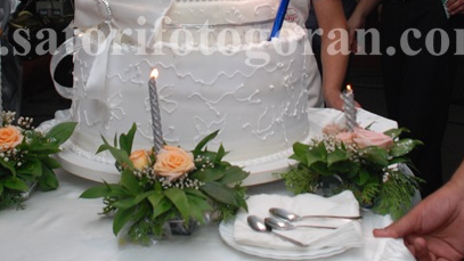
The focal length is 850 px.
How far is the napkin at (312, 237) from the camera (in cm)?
150.1
